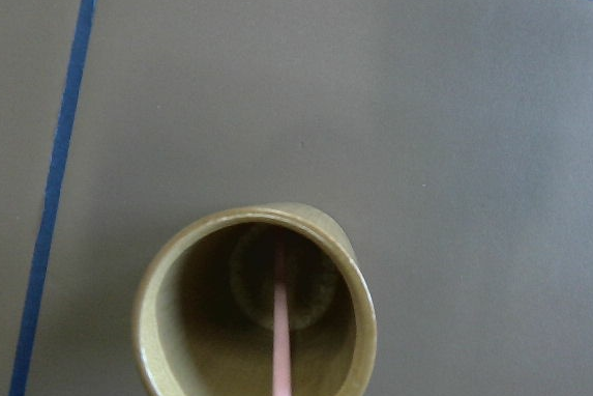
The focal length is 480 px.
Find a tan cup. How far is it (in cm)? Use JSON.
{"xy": [201, 345], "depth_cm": 20.7}
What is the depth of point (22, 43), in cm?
29.4
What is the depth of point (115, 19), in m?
0.292
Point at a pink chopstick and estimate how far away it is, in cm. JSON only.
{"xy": [282, 395], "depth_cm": 16.7}
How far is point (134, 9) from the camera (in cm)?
29.2
